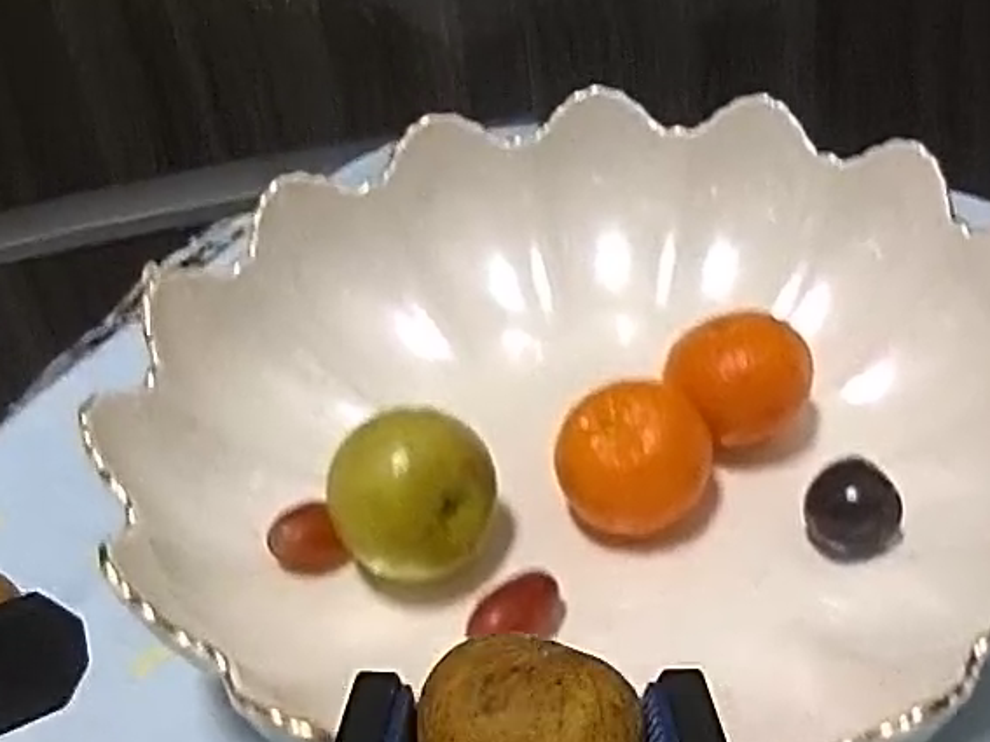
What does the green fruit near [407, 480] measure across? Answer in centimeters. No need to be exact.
5 cm
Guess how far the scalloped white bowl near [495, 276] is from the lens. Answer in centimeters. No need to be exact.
39 cm
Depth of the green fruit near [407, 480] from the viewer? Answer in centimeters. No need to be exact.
28 cm
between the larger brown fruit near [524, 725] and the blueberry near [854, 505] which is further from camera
the blueberry
